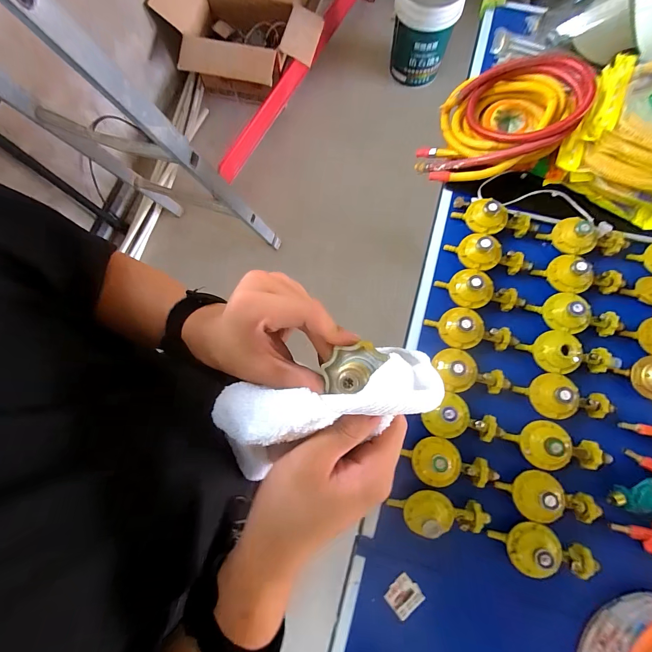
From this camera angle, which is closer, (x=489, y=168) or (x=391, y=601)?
(x=391, y=601)

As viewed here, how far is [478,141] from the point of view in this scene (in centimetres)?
71.0

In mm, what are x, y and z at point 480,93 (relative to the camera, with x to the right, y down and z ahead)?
(361, -544, 762)

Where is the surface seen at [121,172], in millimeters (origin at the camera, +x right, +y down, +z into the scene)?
(-734, -549, 1169)

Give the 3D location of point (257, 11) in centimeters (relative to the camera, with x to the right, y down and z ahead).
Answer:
(-33.3, -152.8, 158.3)

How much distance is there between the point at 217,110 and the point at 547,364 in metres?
2.041

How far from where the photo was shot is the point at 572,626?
0.550 m

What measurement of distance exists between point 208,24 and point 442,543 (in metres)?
2.254

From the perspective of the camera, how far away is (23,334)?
0.811 feet

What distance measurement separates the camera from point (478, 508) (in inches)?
22.77

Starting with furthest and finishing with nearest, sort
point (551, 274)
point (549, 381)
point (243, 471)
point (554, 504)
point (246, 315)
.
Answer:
1. point (551, 274)
2. point (549, 381)
3. point (554, 504)
4. point (243, 471)
5. point (246, 315)

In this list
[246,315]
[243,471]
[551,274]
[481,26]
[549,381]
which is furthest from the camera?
[481,26]

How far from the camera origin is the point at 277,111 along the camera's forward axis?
1.571 meters

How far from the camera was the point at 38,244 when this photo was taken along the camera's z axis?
0.266 metres

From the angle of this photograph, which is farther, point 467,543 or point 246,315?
point 467,543

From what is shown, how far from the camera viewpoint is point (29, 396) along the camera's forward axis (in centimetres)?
24.2

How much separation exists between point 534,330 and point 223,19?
2.051 metres

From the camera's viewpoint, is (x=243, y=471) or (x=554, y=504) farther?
(x=554, y=504)

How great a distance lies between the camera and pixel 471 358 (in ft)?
2.051

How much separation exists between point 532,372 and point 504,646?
1.543ft

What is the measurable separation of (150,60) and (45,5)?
58.72 inches

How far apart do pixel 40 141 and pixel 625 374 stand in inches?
79.07

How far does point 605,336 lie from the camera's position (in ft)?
2.160
